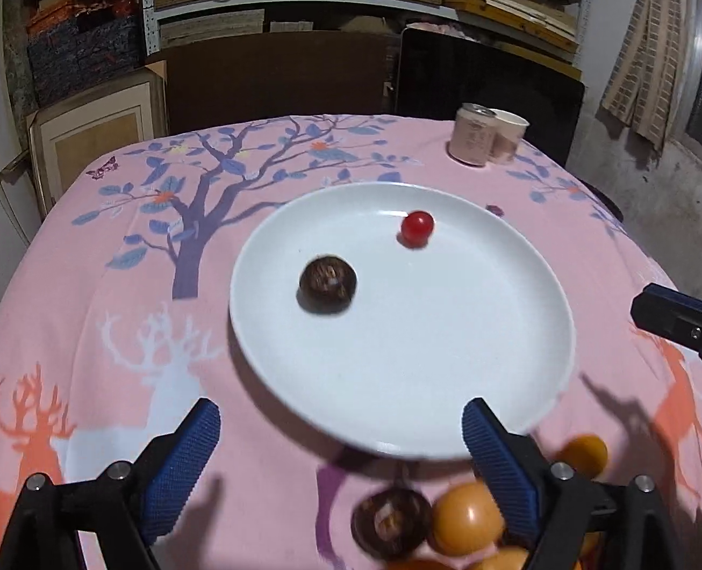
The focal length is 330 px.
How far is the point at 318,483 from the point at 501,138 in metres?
0.528

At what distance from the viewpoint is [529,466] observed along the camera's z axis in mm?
67

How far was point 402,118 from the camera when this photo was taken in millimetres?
573

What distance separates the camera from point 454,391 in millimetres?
200

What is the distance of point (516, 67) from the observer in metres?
1.060

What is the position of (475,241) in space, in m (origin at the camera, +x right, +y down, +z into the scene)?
(0.120, -0.043, 0.301)

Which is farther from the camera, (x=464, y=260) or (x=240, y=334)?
(x=464, y=260)

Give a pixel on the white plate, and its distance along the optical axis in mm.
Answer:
[402, 391], 198 mm

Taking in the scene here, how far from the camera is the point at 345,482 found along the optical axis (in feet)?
0.525

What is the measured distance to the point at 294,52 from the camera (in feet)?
3.241

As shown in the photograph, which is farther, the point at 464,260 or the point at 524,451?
the point at 464,260

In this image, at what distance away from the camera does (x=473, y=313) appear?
0.249m

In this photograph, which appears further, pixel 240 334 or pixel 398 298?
pixel 398 298

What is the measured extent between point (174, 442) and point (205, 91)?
50.54 inches

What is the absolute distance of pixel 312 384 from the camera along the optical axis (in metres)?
0.190

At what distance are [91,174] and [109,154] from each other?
73 millimetres

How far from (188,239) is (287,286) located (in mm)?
124

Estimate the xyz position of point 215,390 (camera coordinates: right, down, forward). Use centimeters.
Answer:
(-8.7, 6.7, 19.2)
